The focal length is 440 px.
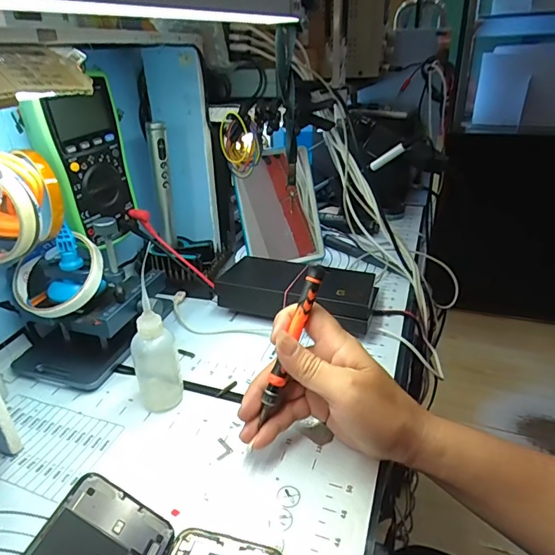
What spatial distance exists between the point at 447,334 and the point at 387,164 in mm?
1142

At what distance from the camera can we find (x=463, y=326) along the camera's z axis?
5.638 feet

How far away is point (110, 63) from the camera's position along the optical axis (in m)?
0.541

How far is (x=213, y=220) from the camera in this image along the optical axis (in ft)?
2.026

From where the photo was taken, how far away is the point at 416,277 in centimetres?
56.5

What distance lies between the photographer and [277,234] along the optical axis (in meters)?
0.833

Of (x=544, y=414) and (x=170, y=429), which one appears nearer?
(x=170, y=429)

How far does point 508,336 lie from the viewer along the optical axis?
65.76 inches

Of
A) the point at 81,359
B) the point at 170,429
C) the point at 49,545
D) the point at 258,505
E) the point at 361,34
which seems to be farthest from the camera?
the point at 361,34

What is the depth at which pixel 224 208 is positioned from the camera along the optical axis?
2.029ft

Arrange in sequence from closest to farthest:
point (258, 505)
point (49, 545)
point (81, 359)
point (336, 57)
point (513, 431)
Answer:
point (49, 545)
point (258, 505)
point (81, 359)
point (336, 57)
point (513, 431)

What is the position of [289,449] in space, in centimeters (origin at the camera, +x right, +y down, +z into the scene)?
(1.0, 13.7, 34.8)

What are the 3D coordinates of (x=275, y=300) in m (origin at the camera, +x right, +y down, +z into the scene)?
(-0.003, 0.025, 0.479)

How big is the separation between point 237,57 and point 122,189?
0.221m

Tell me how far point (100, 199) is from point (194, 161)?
0.157 metres

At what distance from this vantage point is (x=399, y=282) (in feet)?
1.893

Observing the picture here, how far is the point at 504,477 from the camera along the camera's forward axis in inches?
11.70

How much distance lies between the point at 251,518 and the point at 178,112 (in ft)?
1.547

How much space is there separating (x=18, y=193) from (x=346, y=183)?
405 mm

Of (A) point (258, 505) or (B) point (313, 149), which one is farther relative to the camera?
(B) point (313, 149)

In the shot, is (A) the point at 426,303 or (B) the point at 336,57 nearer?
(A) the point at 426,303

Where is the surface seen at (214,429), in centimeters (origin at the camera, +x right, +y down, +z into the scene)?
(-5.3, 12.8, 36.8)

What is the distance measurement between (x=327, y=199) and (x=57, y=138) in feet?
1.636
